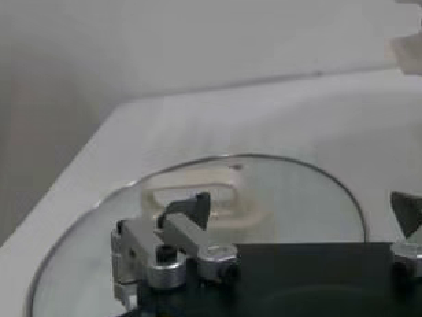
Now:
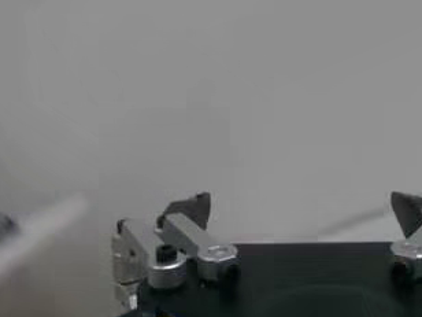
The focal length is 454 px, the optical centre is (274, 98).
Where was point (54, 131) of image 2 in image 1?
out of view
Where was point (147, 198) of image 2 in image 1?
[60, 20]
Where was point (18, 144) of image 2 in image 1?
out of view
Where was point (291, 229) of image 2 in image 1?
[195, 80]
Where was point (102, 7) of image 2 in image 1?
out of view
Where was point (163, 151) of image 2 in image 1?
out of view
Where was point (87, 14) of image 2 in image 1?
out of view
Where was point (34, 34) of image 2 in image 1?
out of view
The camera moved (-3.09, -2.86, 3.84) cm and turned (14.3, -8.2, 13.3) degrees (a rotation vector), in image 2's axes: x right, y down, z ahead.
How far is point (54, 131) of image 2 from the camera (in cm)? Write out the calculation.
Same point in image 1: out of view, so can't triangulate
Depth by eye ≈ 72.2 cm
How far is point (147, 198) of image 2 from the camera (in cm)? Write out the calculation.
Same point in image 1: (60, 20)
Lens distortion: small
Corrected for the turn = (60, 20) rotated by (-14.3, 8.2, -13.3) degrees = (136, 176)
Shift in y = 176 − 198 = -22 px
Pixels from centre = 176 − 98 = 78 px
Depth = (focal length × move down − pixels from centre × move ahead) ÷ shift = (454 × (-2.86) − 78 × 3.84) ÷ (-22) = (-1298.44 − 299.52) ÷ (-22) = -1597.96 ÷ (-22) = 72.6 cm
